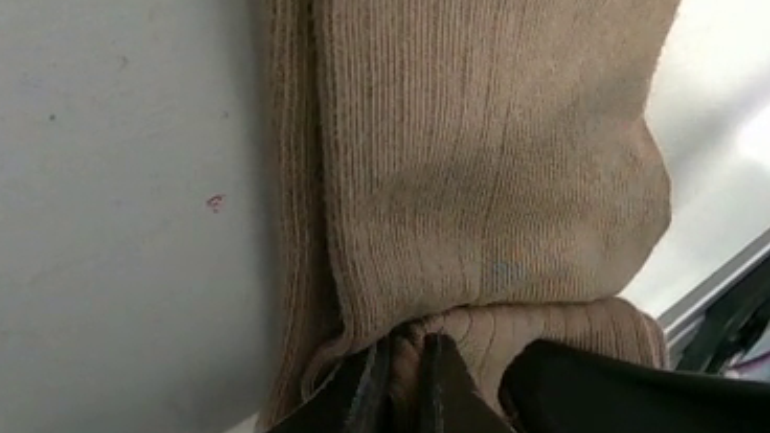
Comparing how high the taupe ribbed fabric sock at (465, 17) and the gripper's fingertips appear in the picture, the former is higher.
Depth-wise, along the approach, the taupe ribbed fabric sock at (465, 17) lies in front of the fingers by 0.013 m.
